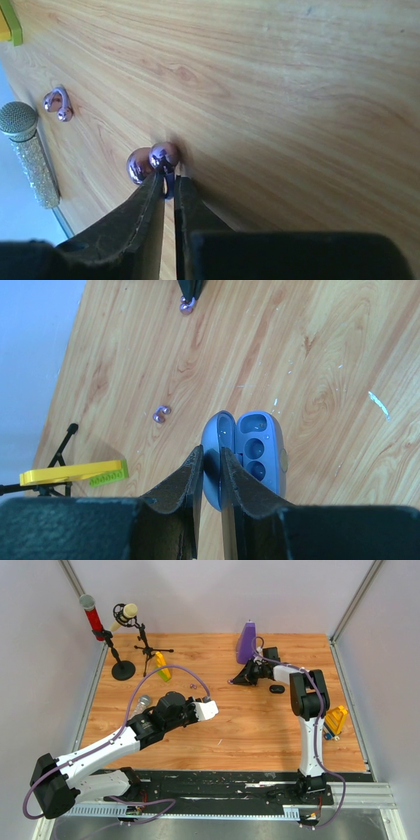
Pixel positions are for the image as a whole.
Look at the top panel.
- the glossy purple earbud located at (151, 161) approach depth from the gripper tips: 0.5 centimeters
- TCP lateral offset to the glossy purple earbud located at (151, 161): 0.8 centimeters left
